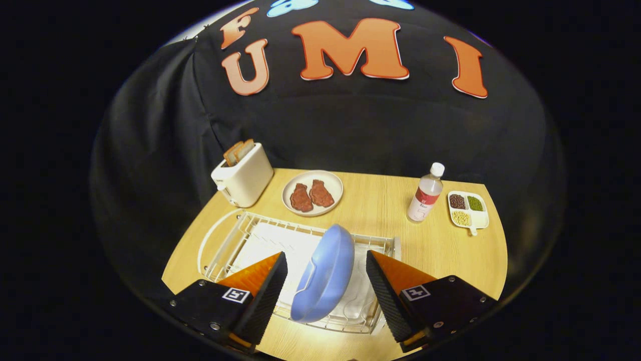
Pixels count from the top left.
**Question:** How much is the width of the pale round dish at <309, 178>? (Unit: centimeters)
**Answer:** 19.4cm

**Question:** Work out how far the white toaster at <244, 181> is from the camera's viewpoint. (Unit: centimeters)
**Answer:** 46.0cm

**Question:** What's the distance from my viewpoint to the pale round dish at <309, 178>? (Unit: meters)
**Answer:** 0.575m

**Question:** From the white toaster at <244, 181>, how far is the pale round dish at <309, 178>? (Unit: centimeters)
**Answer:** 22.6cm

